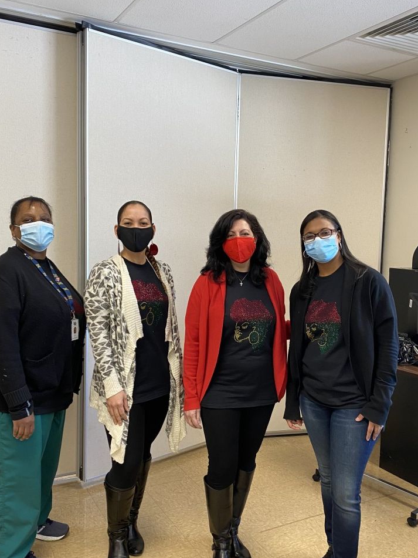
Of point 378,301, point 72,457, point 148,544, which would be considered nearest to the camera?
point 378,301

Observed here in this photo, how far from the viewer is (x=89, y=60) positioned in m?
2.76

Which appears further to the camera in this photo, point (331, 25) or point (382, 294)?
point (331, 25)

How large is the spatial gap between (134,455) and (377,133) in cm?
294

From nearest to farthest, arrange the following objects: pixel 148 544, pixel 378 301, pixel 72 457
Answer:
1. pixel 378 301
2. pixel 148 544
3. pixel 72 457

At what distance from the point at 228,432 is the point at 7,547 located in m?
1.03

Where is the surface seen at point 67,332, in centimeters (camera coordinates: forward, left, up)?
(213, 59, -22)

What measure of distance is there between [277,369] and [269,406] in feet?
0.52

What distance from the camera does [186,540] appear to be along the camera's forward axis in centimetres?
244

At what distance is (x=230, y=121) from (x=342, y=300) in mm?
1919

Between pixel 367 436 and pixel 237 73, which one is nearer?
pixel 367 436

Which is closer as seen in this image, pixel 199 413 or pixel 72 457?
pixel 199 413

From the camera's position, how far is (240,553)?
2280 millimetres

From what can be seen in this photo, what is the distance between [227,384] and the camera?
205 cm

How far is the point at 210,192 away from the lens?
11.0 ft

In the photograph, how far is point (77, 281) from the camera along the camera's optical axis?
9.61 ft

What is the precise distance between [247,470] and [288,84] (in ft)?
8.66

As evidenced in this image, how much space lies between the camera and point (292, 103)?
3.64 metres

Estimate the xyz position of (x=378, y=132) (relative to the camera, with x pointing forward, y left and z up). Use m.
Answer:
(3.82, -1.26, 1.09)

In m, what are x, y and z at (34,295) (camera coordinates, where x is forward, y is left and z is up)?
(2.04, 0.69, -0.07)

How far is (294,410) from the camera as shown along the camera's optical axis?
215 centimetres

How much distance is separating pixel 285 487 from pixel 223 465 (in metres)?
1.11

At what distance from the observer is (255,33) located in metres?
2.98
